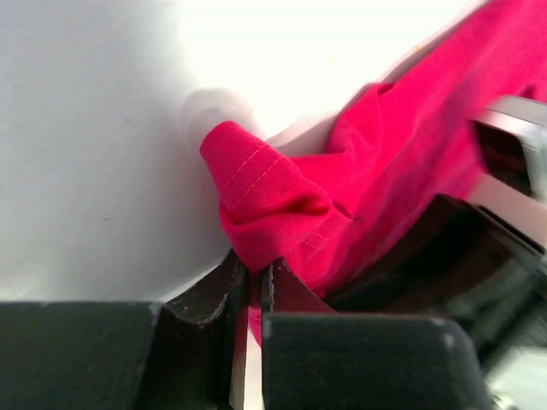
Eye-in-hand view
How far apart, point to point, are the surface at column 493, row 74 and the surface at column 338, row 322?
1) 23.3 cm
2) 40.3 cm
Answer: 1
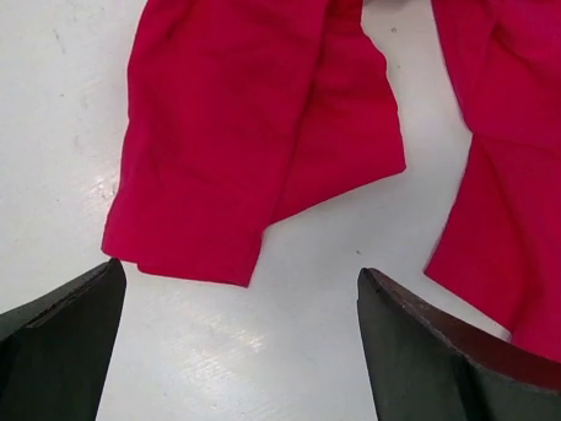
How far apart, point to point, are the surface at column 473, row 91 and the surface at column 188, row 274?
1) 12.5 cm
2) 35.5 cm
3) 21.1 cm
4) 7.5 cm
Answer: 3
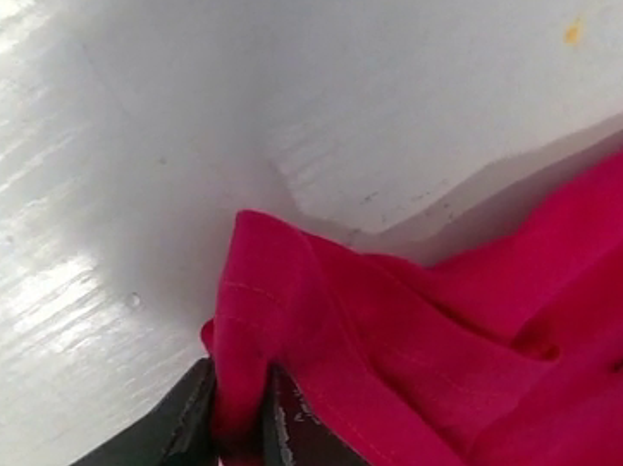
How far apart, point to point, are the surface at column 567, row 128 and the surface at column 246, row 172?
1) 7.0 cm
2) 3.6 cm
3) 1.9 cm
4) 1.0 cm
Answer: 1
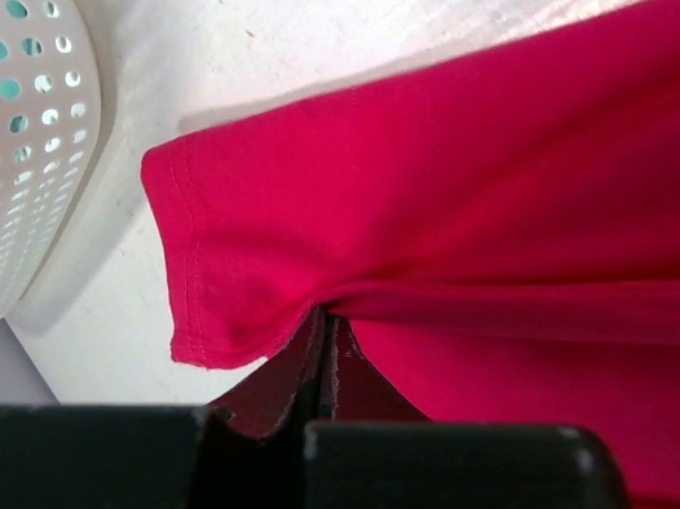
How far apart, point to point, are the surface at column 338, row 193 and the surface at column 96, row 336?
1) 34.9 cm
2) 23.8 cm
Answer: 2
